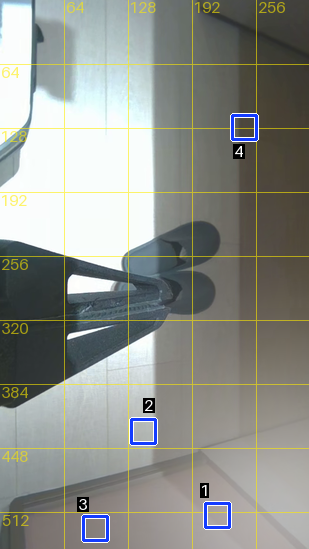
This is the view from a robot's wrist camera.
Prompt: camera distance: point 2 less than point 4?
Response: Yes

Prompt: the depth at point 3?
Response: Roughly 0.563 m

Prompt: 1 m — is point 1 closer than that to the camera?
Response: Yes

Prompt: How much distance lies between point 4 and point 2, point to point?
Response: Roughly 0.866 m

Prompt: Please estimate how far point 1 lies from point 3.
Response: Roughly 0.240 m

